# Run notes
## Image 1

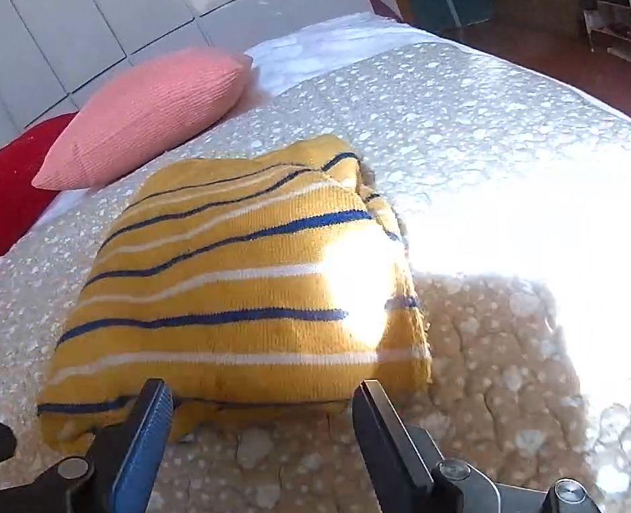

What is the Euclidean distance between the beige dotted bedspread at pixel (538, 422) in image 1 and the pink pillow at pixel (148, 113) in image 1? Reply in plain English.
642 millimetres or so.
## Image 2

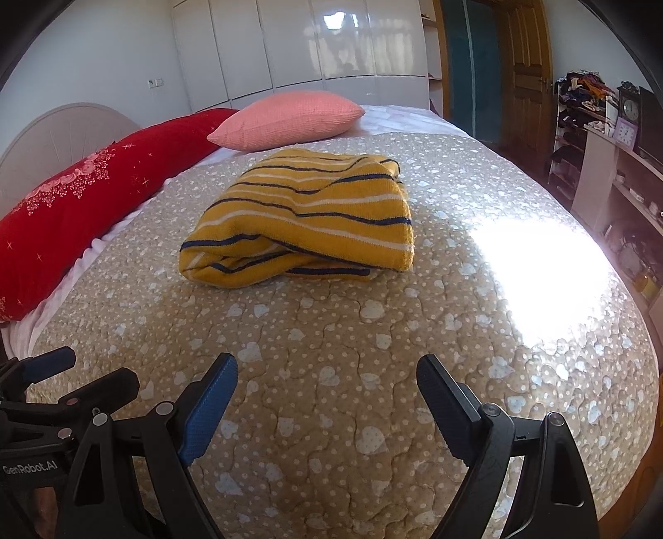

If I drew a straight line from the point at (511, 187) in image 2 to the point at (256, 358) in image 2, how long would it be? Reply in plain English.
Looks like 421 millimetres.
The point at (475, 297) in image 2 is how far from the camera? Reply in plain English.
I'd estimate 178 millimetres.
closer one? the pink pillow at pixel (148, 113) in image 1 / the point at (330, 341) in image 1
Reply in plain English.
It looks like the point at (330, 341) in image 1 is nearer.
